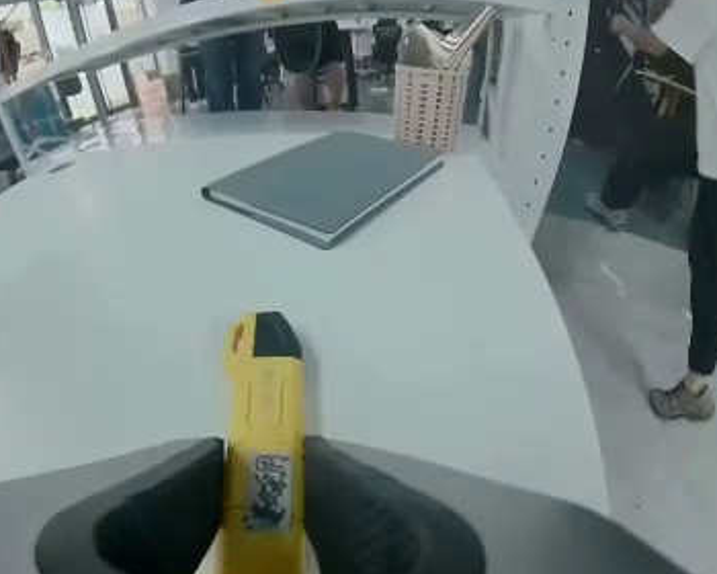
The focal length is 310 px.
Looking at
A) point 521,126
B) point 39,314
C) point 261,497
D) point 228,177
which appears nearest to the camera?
point 261,497

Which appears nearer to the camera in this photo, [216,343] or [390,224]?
[216,343]

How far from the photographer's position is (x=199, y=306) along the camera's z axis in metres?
0.166

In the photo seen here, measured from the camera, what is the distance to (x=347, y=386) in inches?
5.40

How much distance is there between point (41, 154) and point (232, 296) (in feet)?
6.219

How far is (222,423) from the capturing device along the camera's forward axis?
115 millimetres

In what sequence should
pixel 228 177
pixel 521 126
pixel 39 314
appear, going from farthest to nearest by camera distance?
pixel 521 126, pixel 228 177, pixel 39 314

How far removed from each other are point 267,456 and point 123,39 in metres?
1.099

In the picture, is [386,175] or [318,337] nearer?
[318,337]

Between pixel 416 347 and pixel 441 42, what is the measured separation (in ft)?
1.068

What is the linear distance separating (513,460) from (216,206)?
0.930 feet

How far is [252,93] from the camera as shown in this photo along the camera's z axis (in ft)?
4.743

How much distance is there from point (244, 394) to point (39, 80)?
148.1 cm

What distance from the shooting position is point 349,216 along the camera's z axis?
232 millimetres

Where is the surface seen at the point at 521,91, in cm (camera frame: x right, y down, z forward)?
(54.6, -60.0, 89.6)

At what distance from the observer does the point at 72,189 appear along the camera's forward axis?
31.4 centimetres

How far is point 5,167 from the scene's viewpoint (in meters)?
2.133

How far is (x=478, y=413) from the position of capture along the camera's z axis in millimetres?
133

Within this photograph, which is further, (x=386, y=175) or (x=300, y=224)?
(x=386, y=175)

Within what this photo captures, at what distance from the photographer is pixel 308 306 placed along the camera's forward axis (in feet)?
0.569

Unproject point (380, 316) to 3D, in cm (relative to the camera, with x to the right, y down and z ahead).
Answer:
(1.2, 1.6, 17.1)

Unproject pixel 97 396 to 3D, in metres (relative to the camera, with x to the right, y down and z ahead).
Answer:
(-0.125, 0.057, 0.112)
